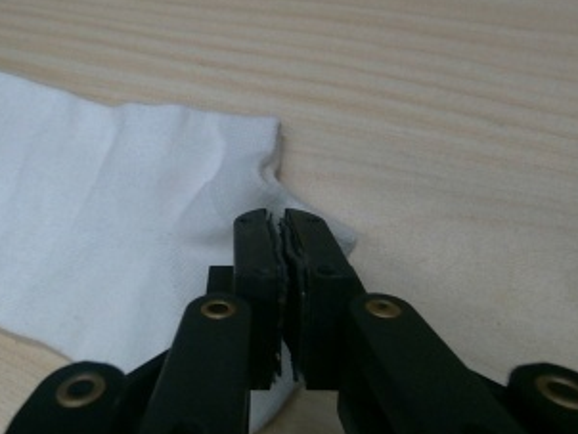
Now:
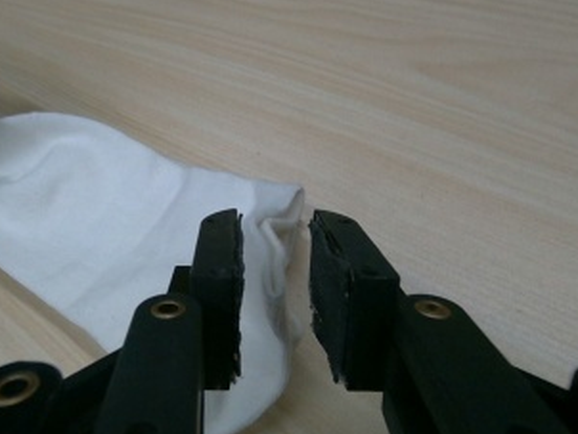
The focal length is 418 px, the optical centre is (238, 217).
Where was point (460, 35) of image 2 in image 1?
[330, 167]
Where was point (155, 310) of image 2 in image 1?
on the gripper
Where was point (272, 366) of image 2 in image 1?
out of view
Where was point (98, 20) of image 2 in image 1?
out of view
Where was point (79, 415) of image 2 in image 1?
on the gripper
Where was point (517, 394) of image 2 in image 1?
on the gripper
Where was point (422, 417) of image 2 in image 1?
on the gripper
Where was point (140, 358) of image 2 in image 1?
on the gripper
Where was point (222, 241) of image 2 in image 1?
on the gripper
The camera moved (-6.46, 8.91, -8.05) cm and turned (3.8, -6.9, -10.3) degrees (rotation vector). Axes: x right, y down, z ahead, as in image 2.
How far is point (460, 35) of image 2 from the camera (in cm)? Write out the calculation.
Match in image 1: (330, 167)
Lens distortion: small
Without the rotation = (330, 167) rotated by (-3.8, 6.9, 10.3) degrees = (389, 216)
Shift in y = 216 − 35 = 181 px
Pixels from centre = 216 − 217 = -1 px
Depth = (focal length × move down − pixels from centre × move ahead) ÷ shift = (418 × 8.91 − (-1) × (-8.05)) ÷ 181 = (3724.38 − 8.05) ÷ 181 = 3716.33 ÷ 181 = 20.5 cm
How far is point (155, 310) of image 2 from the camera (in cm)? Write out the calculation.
Match in image 1: it moves with the camera, so can't triangulate
Depth by eye ≈ 7.0 cm
